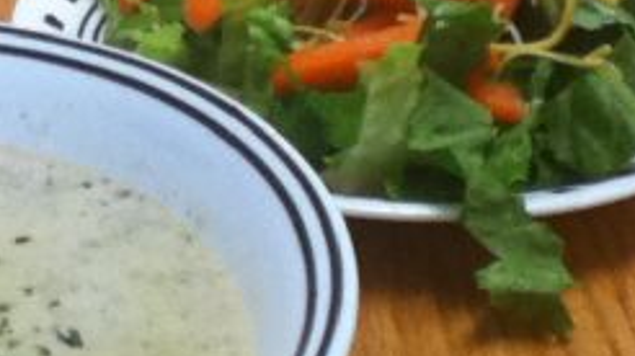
Find the real distance, not the image one, between the orange carrot piece at [342, 58] and the green lettuce leaf at [517, 254].
A: 38 millimeters
B: 165 millimeters
C: 79 millimeters
C

Along the viewing direction, how far away is the orange carrot piece at [342, 58]?
A: 845 millimeters
B: 351 millimeters
C: 544 millimeters
C

What's the z-distance of the green lettuce leaf at [517, 254] from the camera?
A: 733 millimeters
B: 492 millimeters
C: 1092 millimeters
B

